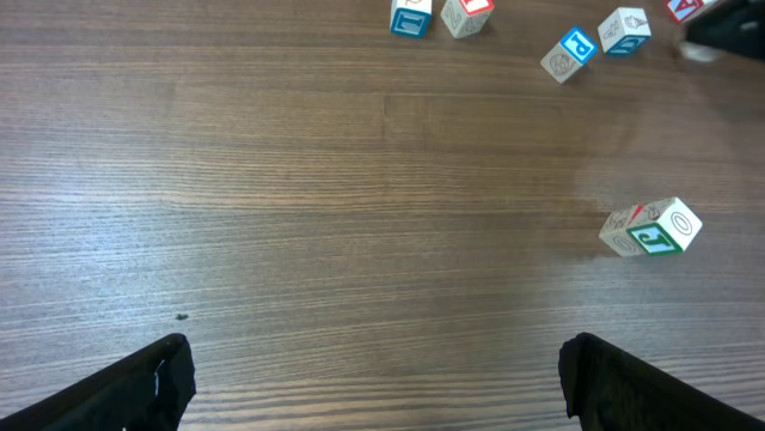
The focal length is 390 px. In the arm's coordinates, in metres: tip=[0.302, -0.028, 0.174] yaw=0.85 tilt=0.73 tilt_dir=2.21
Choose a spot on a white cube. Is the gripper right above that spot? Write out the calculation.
White cube: pixel (469, 18)
Spot straight below the gripper: (333, 331)
Error right in the picture ≈ 0.105 m
Error up in the picture ≈ 0.258 m
Picture right, in the arm's axes = (cos(yaw), sin(yaw)) = (cos(0.85), sin(0.85)) = (0.660, 0.751)
Picture up, in the arm's axes = (-sin(yaw), cos(yaw)) = (-0.751, 0.660)
Move = error right × picture right + error up × picture up = 0.105 × (0.660, 0.751) + 0.258 × (-0.751, 0.660) = (-0.124, 0.249) m
New position = tip + move = (0.302, -0.028) + (-0.124, 0.249) = (0.178, 0.221) m
Distance to move = √((-0.124)² + 0.249²) = 0.278 m
Lined up (within 0.02 m)? 0.278 ≥ 0.02, so no
